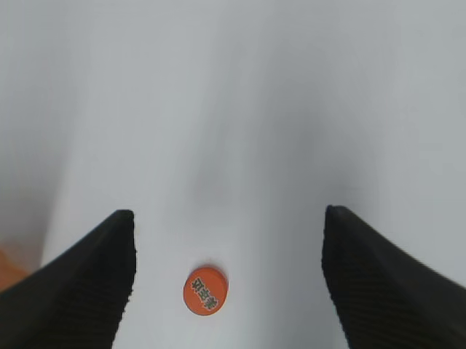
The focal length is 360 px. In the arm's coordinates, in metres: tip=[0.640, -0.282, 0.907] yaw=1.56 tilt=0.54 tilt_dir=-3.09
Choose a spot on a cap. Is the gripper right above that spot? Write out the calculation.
Cap: pixel (205, 291)
Where the gripper would land: (235, 218)
Offset right in the image: about -0.019 m
Offset up in the image: about -0.048 m
Image right, in the arm's axes = (cos(yaw), sin(yaw)) = (cos(1.56), sin(1.56)) = (0.011, 1.000)
Image up, in the arm's axes = (-sin(yaw), cos(yaw)) = (-1.000, 0.011)
Move = offset right * image right + offset up * image up = -0.019 * (0.011, 1.000) + (-0.048) * (-1.000, 0.011) = (0.048, -0.020) m
Target = tip + move = (0.640, -0.282) + (0.048, -0.020) = (0.688, -0.302) m
Length of the move = sqrt(0.048^2 + (-0.020)^2) = 0.052 m
Lined up (within 0.02 m)? 0.052 >= 0.02, so no
